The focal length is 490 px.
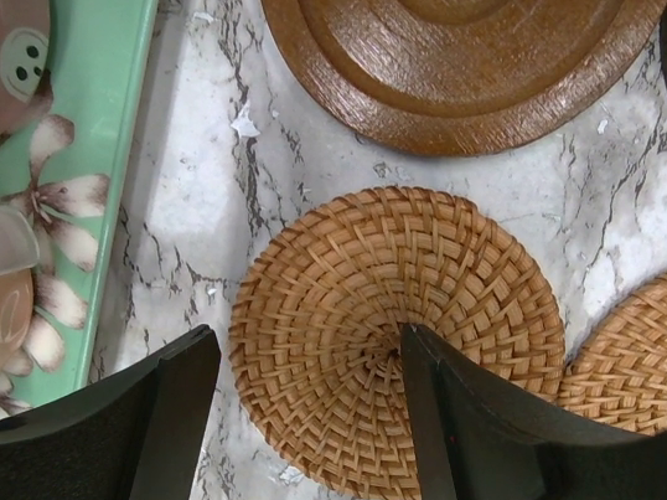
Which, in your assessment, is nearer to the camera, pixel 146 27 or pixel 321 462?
pixel 146 27

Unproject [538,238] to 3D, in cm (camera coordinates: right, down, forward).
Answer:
(6.3, -0.3, 14.9)

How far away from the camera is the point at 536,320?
148 mm

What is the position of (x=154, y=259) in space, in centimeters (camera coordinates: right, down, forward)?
(-6.2, 0.3, 16.6)

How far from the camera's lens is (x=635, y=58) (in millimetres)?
128

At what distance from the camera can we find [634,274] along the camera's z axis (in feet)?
0.482

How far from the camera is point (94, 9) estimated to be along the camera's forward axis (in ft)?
0.491

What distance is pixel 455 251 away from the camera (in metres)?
0.148

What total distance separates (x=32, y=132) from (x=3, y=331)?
65mm

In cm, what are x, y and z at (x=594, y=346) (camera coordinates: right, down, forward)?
(8.0, 3.0, 14.8)

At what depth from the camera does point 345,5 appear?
0.451 feet

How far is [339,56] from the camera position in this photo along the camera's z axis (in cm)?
14.0

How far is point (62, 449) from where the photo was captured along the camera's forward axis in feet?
0.202

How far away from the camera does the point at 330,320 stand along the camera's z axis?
15.7 cm

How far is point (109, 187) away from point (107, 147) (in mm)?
13

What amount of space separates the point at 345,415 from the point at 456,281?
59mm

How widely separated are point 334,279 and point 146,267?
0.217 feet

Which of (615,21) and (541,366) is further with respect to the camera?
(541,366)

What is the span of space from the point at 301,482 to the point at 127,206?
11.6 centimetres

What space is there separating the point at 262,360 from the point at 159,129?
8.2 cm
